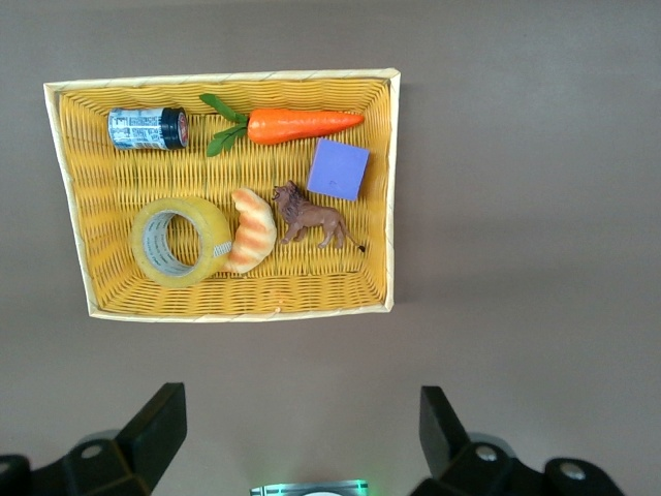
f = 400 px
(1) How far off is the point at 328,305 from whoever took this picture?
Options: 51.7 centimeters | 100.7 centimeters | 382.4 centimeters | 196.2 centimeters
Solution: 51.7 centimeters
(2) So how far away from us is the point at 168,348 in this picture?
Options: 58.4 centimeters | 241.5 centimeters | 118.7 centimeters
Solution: 58.4 centimeters
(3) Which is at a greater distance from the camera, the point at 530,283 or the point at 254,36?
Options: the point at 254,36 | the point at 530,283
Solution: the point at 530,283
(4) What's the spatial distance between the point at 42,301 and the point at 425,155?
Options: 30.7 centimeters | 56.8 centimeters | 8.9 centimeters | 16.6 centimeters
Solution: 56.8 centimeters
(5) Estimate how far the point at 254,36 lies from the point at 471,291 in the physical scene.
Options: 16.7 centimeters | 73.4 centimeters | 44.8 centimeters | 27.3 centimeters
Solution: 44.8 centimeters
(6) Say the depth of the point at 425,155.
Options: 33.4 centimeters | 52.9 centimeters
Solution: 52.9 centimeters
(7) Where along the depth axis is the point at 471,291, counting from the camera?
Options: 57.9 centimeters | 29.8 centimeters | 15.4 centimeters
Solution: 57.9 centimeters
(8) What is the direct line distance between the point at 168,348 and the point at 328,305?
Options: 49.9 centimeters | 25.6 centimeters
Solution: 25.6 centimeters
